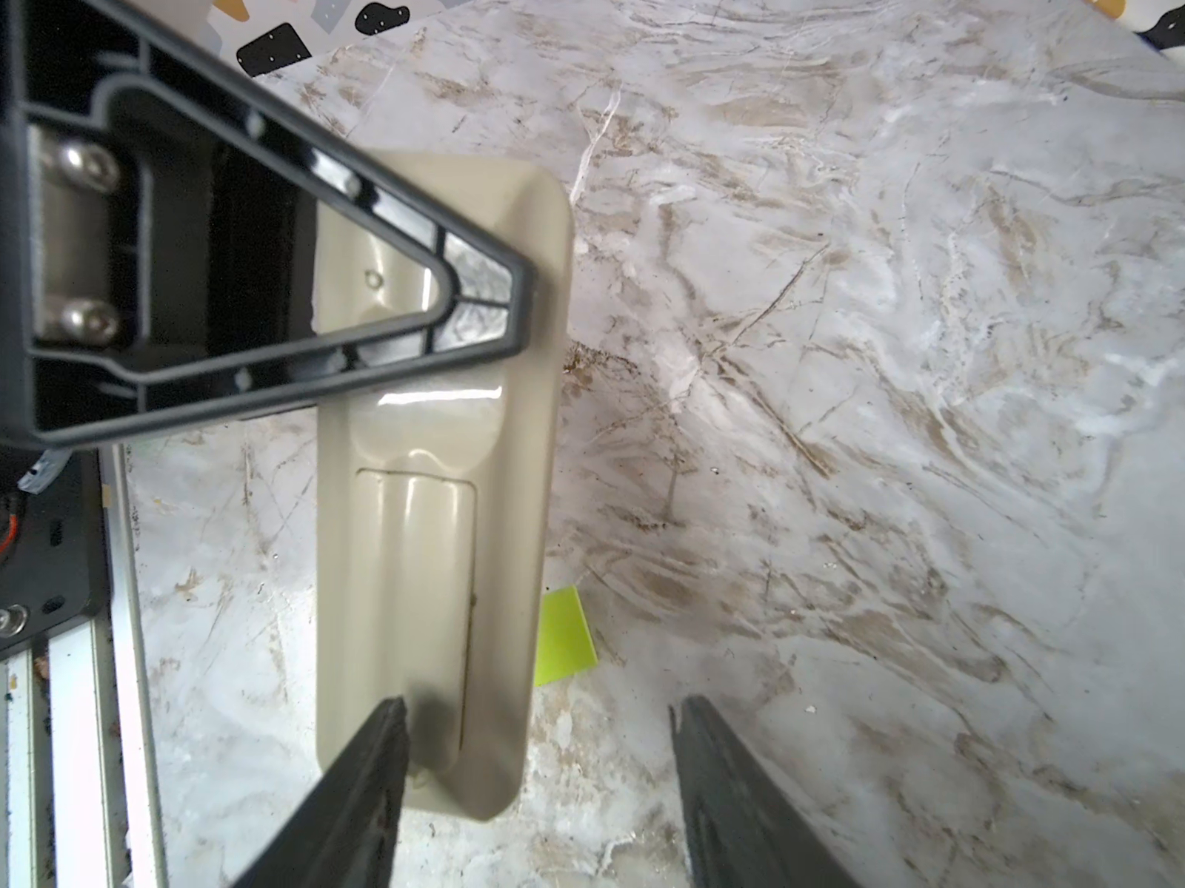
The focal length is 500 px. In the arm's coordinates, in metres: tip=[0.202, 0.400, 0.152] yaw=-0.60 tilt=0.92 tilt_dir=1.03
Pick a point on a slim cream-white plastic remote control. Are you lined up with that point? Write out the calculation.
Slim cream-white plastic remote control: pixel (428, 537)
Spot straight below the gripper: (539, 721)
Error right in the picture ≈ -0.020 m
Error up in the picture ≈ 0.030 m
Picture right, in the arm's axes = (cos(yaw), sin(yaw)) = (cos(-0.60), sin(-0.60)) = (0.825, -0.565)
Picture up, in the arm's axes = (-sin(yaw), cos(yaw)) = (0.565, 0.825)
Move = error right × picture right + error up × picture up = -0.020 × (0.825, -0.565) + 0.030 × (0.565, 0.825) = (0.000, 0.036) m
Goal = tip + move = (0.202, 0.400) + (0.000, 0.036) = (0.202, 0.436) m
Length of the move = √(0.000² + 0.036²) = 0.036 m
Lined up (within 0.02 m)? 0.036 ≥ 0.02, so no
